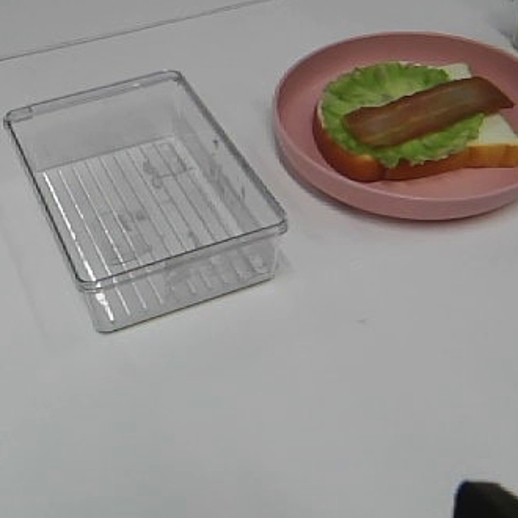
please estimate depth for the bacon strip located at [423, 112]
about 55.8 centimetres
